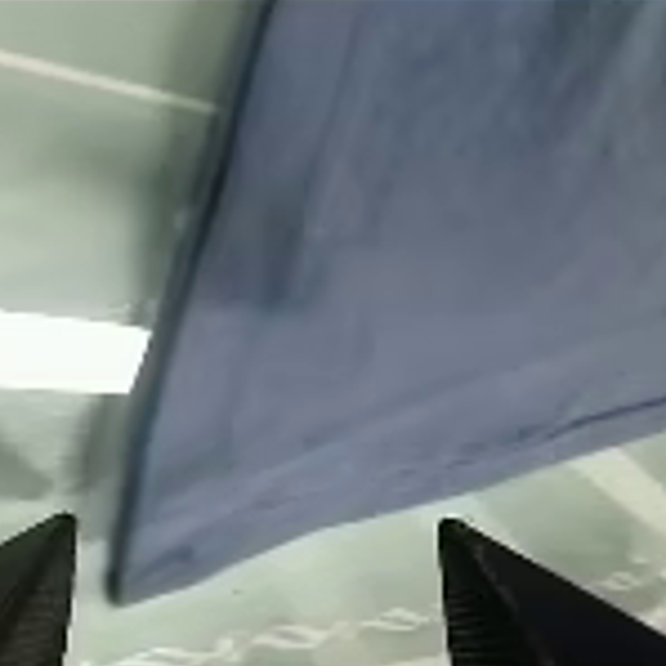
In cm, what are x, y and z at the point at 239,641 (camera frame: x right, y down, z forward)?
(-2.1, 6.8, 23.2)

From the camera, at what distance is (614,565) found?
0.327 meters

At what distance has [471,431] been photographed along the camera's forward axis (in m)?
0.233

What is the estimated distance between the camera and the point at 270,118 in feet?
0.501

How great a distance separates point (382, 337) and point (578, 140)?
49 mm

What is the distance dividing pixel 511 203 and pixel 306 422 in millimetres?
54

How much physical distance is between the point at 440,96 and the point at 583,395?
0.106m

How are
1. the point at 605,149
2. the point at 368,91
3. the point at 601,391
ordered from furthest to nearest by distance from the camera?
1. the point at 601,391
2. the point at 605,149
3. the point at 368,91

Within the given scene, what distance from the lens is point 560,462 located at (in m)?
0.266

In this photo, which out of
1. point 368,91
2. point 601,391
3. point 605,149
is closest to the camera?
point 368,91

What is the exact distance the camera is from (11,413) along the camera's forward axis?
157 mm

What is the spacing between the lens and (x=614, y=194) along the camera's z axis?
21.1 cm

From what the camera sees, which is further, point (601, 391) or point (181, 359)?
point (601, 391)

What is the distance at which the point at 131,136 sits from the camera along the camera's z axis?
0.466ft

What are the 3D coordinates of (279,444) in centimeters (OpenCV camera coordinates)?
(-1.0, 2.1, 19.7)

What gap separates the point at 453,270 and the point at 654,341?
8.2 centimetres

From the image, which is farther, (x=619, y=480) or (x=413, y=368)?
(x=619, y=480)

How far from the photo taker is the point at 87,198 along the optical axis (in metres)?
0.144

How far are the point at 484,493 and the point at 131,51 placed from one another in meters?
0.153

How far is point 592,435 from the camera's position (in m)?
0.266

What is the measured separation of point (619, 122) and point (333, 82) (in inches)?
2.62

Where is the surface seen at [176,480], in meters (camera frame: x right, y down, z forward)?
(-0.027, 0.026, 0.186)

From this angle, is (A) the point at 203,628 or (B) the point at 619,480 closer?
(A) the point at 203,628
